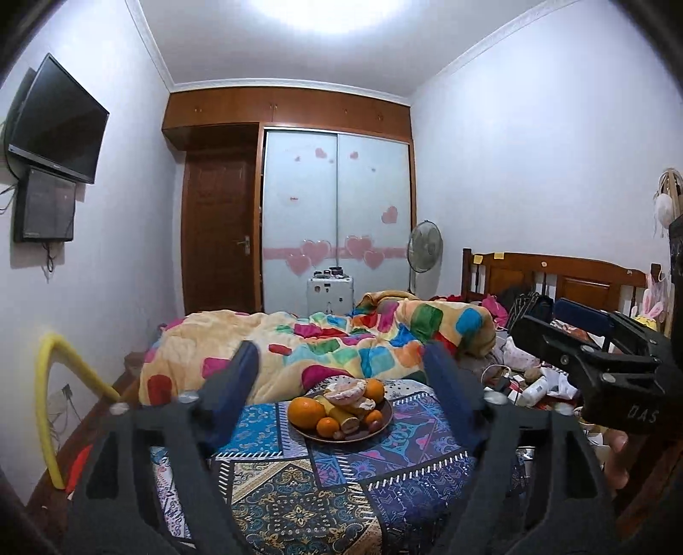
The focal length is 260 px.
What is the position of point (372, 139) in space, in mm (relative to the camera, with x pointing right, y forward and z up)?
(299, 2363, 1351)

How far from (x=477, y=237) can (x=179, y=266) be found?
9.575 ft

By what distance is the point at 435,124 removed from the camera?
204.0cm

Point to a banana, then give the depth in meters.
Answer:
(341,416), 0.398 meters

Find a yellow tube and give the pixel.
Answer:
(42,384)

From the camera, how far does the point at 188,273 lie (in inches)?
101.50

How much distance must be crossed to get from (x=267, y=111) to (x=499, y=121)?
6.473ft

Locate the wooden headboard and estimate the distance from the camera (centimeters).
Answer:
(555, 278), 109.4 centimeters

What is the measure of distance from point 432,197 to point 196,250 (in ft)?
8.216

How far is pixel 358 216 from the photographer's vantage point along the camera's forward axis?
240.4cm

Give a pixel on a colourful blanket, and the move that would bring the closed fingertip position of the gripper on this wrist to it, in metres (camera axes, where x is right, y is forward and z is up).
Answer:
(341, 341), offset (-0.003, 0.832, -0.214)

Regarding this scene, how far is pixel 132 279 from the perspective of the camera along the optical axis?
1.541 meters

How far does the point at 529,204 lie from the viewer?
4.049 ft

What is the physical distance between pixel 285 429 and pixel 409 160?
2.667 m

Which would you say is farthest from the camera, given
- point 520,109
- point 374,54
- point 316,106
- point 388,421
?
point 316,106

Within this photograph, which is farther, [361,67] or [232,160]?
[232,160]

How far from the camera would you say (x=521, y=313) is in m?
1.056

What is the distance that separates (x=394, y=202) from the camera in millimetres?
2480

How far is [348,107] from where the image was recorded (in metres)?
2.245

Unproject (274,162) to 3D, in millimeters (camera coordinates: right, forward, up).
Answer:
(-617, 2167, 1021)

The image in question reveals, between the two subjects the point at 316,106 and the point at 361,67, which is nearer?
the point at 361,67
